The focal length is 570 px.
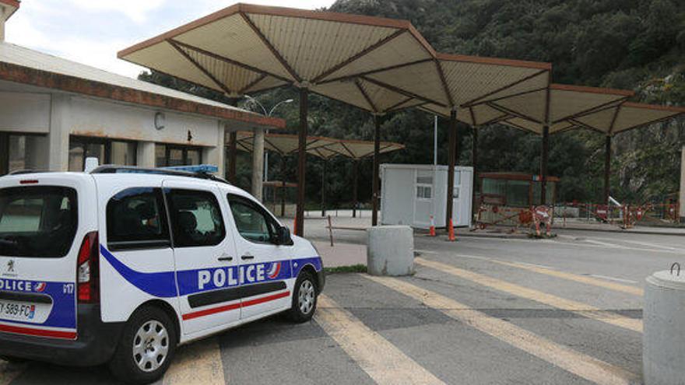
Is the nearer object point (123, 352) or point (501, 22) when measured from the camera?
point (123, 352)

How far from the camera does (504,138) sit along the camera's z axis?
181ft

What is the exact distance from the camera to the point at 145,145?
36.8ft

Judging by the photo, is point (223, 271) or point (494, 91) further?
point (494, 91)

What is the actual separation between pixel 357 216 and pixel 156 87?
2777 centimetres

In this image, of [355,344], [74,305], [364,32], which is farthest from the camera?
[364,32]

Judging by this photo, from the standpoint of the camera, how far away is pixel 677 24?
54.6 metres

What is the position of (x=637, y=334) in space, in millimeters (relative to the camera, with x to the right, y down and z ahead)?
(3678, 1764, 7043)

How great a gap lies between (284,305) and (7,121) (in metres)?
5.74

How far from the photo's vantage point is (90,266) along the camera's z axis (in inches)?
175

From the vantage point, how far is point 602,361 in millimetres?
5797

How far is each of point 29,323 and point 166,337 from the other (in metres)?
1.10

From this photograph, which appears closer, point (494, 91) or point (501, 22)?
point (494, 91)

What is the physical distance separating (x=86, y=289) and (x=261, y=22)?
10495 millimetres

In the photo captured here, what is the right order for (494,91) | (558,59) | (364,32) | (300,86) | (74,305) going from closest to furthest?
(74,305), (364,32), (300,86), (494,91), (558,59)

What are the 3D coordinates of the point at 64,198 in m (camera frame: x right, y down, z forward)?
(-2.29, 0.05, 4.66)

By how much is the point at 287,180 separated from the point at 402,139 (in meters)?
14.3

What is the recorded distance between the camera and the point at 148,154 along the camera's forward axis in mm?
11227

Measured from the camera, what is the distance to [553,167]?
48.6 m

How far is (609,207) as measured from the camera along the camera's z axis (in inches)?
1265

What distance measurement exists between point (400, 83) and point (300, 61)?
220 inches

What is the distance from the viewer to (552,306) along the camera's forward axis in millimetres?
8633

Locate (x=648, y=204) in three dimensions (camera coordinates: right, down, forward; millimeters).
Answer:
(17706, 722, 32781)
